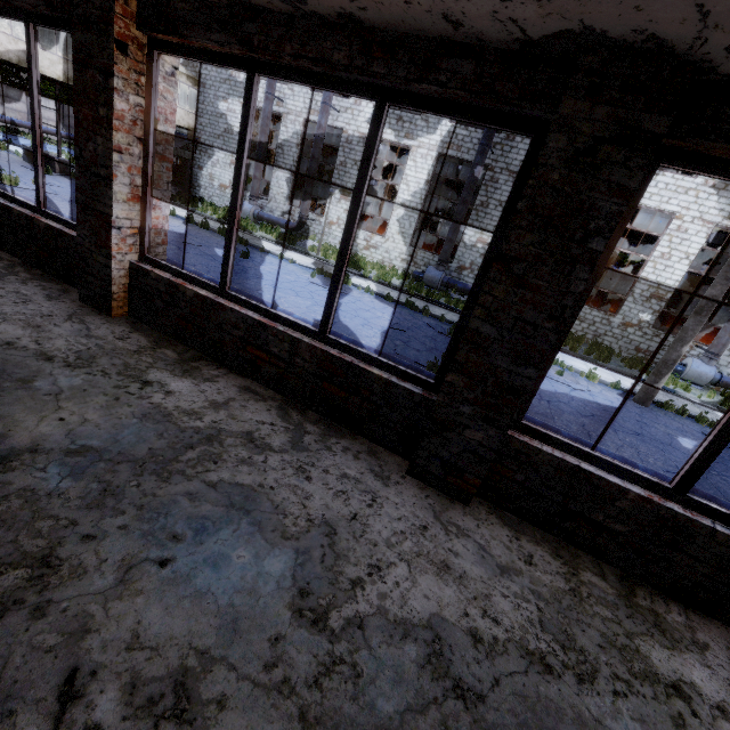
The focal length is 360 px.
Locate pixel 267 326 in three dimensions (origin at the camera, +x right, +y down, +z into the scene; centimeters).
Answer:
(-100, -39, 375)

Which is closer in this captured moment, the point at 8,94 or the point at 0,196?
the point at 0,196

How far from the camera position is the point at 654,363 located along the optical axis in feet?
61.8

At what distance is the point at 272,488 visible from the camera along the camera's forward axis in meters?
2.71

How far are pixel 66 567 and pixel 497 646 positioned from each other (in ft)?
7.84

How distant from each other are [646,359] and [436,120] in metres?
16.9

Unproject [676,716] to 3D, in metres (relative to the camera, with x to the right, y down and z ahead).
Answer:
(1.76, 1.98, 2.05)

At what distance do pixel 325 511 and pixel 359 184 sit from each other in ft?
8.73

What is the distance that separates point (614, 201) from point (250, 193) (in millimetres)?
25953

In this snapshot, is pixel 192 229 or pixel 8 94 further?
pixel 8 94

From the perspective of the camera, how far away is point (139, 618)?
1752mm

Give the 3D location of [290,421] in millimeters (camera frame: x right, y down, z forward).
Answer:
(-724, 547, 3537)

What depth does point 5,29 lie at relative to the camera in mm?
34312

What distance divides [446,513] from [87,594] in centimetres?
237

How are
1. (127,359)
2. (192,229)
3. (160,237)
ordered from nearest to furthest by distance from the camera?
(127,359)
(160,237)
(192,229)

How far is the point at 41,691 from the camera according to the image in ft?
4.73

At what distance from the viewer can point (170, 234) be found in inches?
583

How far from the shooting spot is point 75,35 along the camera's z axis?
11.5 feet

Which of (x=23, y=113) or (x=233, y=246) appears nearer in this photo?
(x=233, y=246)

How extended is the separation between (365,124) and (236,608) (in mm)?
24789

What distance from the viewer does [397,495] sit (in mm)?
3029

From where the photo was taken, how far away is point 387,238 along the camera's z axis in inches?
891

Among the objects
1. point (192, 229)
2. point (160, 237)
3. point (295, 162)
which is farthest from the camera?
point (295, 162)
